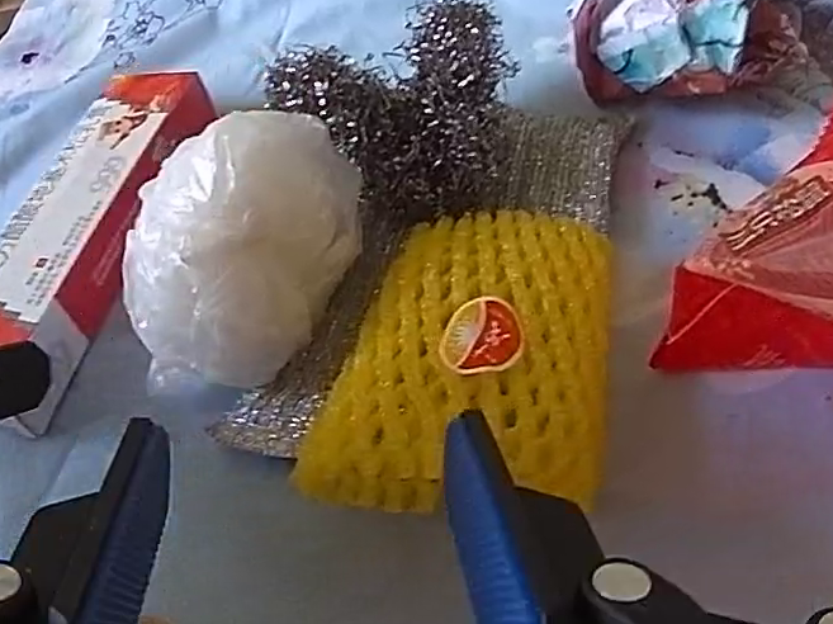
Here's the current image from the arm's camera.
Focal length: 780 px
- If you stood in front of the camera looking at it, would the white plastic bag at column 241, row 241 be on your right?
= yes
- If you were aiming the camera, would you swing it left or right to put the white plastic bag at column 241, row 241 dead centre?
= left
